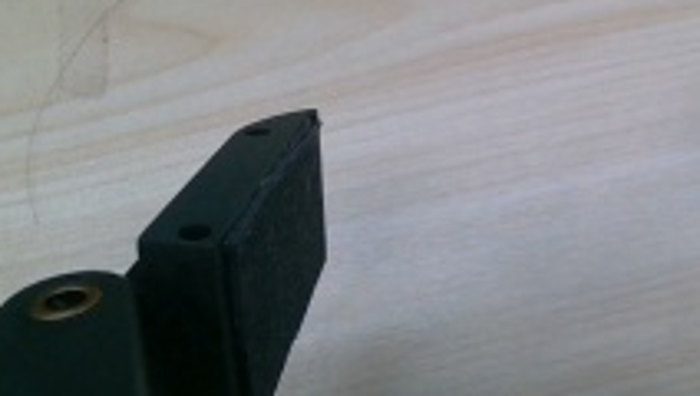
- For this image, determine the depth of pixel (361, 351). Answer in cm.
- about 12.7 cm
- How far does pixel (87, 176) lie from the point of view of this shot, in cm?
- about 15.0 cm
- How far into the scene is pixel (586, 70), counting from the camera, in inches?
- about 5.8 in
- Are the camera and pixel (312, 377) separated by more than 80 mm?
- yes
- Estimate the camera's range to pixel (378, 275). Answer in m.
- about 0.133 m
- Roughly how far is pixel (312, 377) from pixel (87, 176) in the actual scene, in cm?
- about 6.0 cm
